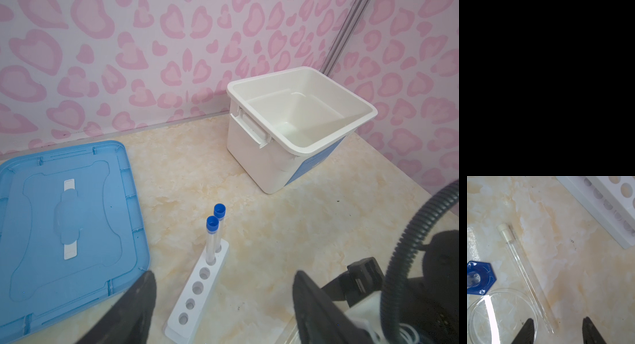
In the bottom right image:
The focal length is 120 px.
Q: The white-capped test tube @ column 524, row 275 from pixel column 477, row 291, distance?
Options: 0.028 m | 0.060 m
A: 0.060 m
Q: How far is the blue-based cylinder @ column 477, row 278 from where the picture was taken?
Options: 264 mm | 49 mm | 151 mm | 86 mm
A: 151 mm
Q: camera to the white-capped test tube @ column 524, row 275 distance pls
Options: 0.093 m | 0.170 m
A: 0.170 m
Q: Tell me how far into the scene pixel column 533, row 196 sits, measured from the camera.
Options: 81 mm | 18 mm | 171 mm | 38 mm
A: 171 mm
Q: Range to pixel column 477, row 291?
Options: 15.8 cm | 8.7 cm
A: 15.8 cm
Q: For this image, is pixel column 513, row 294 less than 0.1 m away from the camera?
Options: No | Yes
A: No
